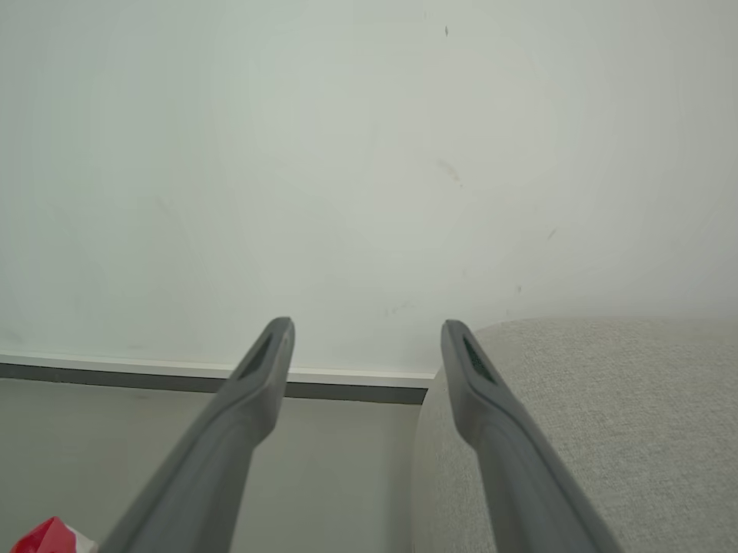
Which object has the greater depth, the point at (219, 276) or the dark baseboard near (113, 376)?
the dark baseboard near (113, 376)
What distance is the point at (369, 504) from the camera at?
~52.5 cm
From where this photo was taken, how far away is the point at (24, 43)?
~49.7 cm
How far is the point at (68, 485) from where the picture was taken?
~54.3 cm
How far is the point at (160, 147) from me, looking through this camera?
~54.4 cm
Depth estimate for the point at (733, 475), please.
~17.6 cm
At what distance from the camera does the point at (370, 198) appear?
~55.5 cm
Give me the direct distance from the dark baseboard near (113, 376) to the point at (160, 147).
~47.8 cm
